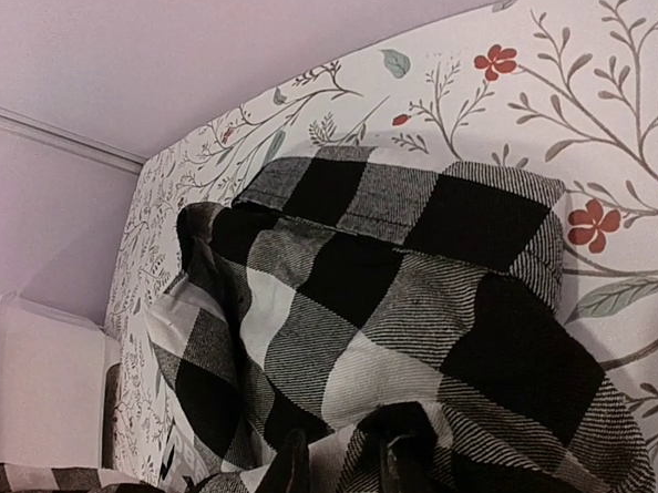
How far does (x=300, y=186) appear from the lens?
0.557ft

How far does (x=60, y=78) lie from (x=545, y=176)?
18.35 inches

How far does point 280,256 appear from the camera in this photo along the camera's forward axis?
0.166m

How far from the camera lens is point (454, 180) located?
10.8 cm

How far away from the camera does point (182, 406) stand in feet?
0.555

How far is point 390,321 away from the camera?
109 mm

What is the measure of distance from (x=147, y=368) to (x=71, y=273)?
373 mm

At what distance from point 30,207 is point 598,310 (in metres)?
0.734

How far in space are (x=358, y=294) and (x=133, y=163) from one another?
2.079ft

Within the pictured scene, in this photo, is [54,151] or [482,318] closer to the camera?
[482,318]

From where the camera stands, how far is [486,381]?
7.9 cm

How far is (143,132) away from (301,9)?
14.55 inches

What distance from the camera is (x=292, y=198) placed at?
0.169 meters

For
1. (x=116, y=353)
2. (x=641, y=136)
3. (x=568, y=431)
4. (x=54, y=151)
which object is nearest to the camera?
(x=568, y=431)

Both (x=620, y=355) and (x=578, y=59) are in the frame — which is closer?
(x=620, y=355)

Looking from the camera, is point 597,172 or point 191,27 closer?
point 597,172

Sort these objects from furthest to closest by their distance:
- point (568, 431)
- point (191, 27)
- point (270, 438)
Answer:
point (191, 27)
point (270, 438)
point (568, 431)

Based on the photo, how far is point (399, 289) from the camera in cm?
11.5

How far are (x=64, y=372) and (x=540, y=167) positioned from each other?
49.9cm

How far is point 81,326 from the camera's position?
0.416 meters

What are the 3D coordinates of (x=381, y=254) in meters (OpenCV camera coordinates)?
(0.018, 0.003, 0.130)

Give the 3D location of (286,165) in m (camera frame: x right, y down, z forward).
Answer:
(-0.021, -0.040, 0.186)

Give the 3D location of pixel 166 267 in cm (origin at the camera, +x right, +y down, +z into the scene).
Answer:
(-15.7, 2.0, 34.2)
